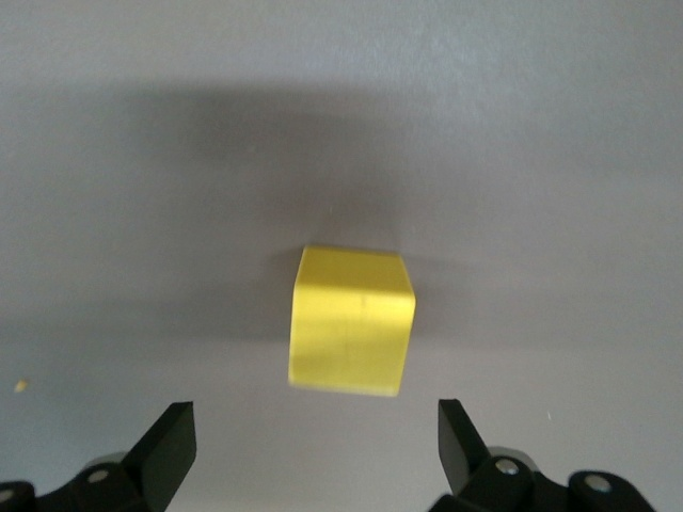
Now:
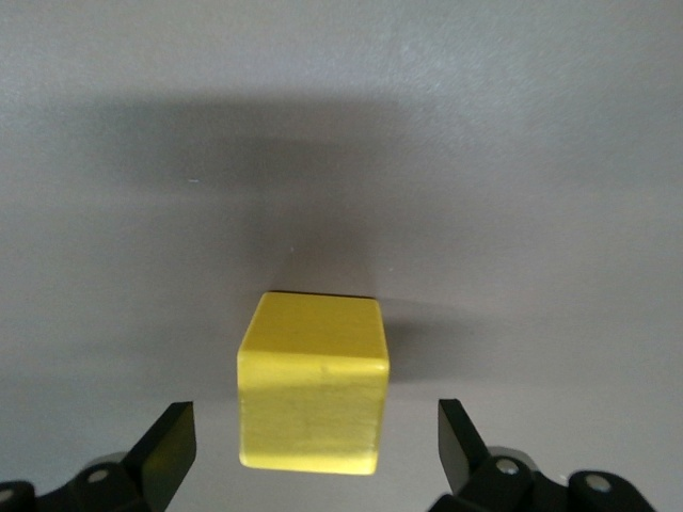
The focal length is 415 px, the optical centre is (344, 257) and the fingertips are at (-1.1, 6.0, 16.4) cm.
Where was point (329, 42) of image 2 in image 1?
[372, 34]
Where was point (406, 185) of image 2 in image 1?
[429, 157]
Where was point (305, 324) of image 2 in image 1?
[345, 268]
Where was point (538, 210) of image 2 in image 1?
[541, 184]
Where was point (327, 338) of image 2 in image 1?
[364, 278]
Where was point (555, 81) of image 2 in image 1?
[558, 73]
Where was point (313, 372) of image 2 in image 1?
[355, 302]
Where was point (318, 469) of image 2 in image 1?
[352, 390]
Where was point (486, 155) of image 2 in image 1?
[497, 134]
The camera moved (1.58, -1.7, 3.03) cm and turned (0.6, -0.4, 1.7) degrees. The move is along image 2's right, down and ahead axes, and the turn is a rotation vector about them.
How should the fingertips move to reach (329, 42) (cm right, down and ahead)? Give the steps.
In image 1: (372, 34)
Lens distortion: small
Corrected for the turn = (372, 34) rotated by (-0.6, 0.4, -1.7) degrees = (368, 39)
Disparity in x = 368 - 329 = 39 px
Pixels from centre = 368 - 344 = 24 px
Depth = (focal length * move right - pixels from centre * move ahead) / disparity = (415 * 1.58 - 24 * 3.03) / 39 = (655.7 - 72.72) / 39 = 582.98 / 39 = 14.9 cm
Right of the camera = (x - centre x) * depth / focal length = (329 - 344) * 14.9 / 415 = -0.5 cm
Down from the camera = (y - centre y) * depth / focal length = (42 - 257) * 14.9 / 415 = -7.7 cm
Offset = (right, down, depth) - fingertips = (-0.5, -7.7, 14.9) - (-1.1, 6.0, 16.4) = (0.6, -13.7, -1.5) cm
Between the fingers? no
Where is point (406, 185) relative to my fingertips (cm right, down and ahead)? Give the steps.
In image 1: (429, 157)
Lens distortion: small
Corrected for the turn = (429, 157) rotated by (-0.6, 0.4, -1.7) degrees = (429, 159)
Disparity in y = 159 - 185 = -26 px
Pixels from centre = 159 - 257 = -98 px
Depth = (focal length * move down - pixels from centre * move ahead) / disparity = (415 * (-1.7) - (-98) * 3.03) / (-26) = (-705.5 - (-296.94)) / (-26) = -408.56 / (-26) = 15.7 cm
Right of the camera = (x - centre x) * depth / focal length = (406 - 344) * 15.7 / 415 = 2.3 cm
Down from the camera = (y - centre y) * depth / focal length = (185 - 257) * 15.7 / 415 = -2.7 cm
Offset = (right, down, depth) - fingertips = (2.3, -2.7, 15.7) - (-1.1, 6.0, 16.4) = (3.4, -8.7, -0.7) cm
Between the fingers? no
